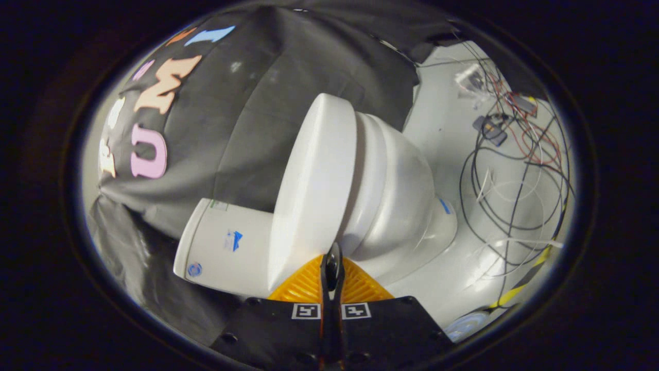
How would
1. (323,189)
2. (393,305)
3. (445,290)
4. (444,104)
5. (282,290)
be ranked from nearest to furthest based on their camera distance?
(393,305) < (282,290) < (323,189) < (445,290) < (444,104)

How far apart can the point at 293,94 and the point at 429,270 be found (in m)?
0.84

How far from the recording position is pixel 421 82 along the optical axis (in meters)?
0.60

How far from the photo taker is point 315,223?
0.416 feet

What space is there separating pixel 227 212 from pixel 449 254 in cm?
69.7

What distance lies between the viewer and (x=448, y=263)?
13.69 inches

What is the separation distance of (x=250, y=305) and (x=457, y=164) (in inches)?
22.97

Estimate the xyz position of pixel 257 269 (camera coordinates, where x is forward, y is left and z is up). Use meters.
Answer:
(0.385, 0.212, -0.243)

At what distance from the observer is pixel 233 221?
463 mm

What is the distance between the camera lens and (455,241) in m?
0.36

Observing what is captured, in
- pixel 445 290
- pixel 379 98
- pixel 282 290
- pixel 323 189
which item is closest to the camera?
pixel 282 290

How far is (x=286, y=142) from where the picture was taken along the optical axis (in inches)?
24.46

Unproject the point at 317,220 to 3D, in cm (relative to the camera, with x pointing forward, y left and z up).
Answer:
(12.6, 1.2, -2.4)

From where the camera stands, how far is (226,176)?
605mm

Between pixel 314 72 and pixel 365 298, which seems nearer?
pixel 365 298

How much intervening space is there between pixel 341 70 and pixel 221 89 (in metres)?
0.51

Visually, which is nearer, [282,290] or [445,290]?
[282,290]

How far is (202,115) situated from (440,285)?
3.523 feet

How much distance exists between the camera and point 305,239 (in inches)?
5.19

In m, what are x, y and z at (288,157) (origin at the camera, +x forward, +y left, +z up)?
(0.650, 0.183, 0.158)

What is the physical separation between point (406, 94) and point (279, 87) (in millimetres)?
574

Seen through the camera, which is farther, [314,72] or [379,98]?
[379,98]

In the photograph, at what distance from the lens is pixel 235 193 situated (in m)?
0.64
